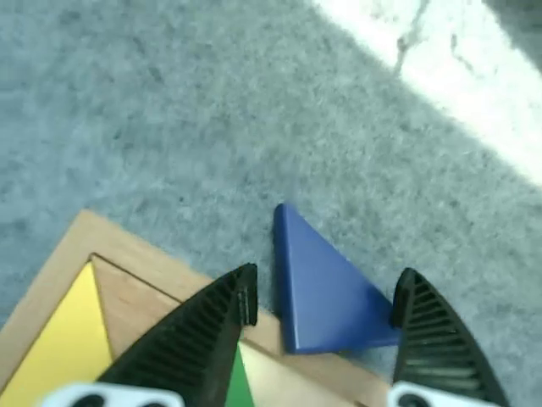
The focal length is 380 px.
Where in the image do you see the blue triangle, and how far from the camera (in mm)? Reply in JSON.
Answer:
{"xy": [319, 292], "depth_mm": 119}

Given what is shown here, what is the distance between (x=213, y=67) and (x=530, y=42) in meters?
0.126

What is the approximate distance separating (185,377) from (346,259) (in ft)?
0.233

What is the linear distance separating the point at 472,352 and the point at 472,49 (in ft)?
0.384

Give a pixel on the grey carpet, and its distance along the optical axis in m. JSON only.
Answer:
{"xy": [127, 102], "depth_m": 0.132}

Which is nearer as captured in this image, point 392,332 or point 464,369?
point 464,369

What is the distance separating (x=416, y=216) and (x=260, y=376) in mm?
77

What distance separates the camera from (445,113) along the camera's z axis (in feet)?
0.475

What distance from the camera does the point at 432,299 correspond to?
0.104m

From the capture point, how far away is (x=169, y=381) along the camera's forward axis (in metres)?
0.079

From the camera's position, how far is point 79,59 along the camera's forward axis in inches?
5.18

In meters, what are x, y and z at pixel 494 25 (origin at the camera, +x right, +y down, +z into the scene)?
(0.085, -0.071, 0.151)

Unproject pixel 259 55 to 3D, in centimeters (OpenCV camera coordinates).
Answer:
(-0.8, -5.4, 13.9)

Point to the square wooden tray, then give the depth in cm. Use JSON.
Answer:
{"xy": [80, 242], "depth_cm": 11.7}

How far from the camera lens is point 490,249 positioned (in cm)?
14.0

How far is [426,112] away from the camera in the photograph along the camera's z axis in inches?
5.67

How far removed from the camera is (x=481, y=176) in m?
0.143

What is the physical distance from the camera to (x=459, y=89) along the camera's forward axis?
0.480ft

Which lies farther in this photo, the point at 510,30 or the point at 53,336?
the point at 510,30

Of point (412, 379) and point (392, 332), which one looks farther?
point (392, 332)
